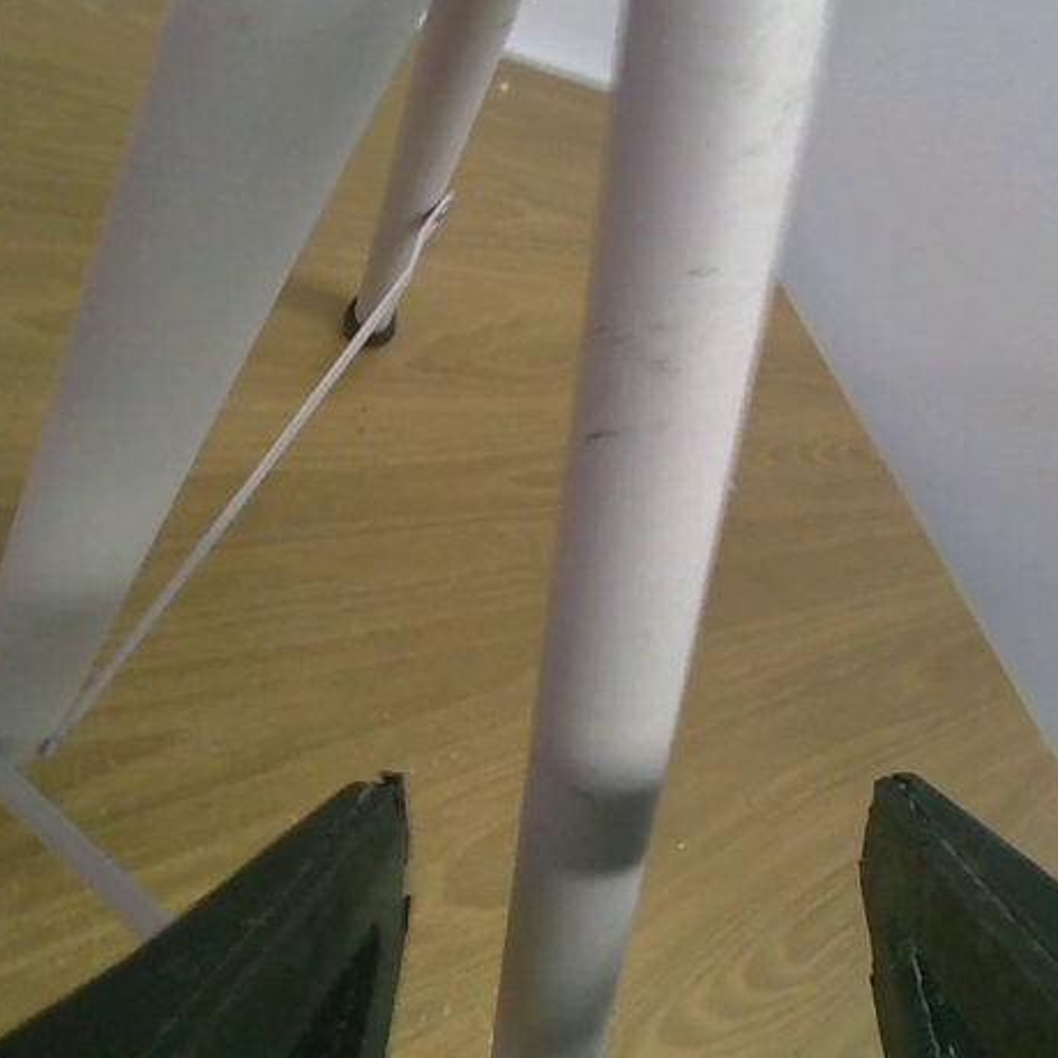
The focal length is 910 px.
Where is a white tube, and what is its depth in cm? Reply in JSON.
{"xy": [720, 49], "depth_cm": 5.4}
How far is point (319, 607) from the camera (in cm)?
28.9
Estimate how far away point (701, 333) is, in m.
0.062
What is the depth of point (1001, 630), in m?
0.585
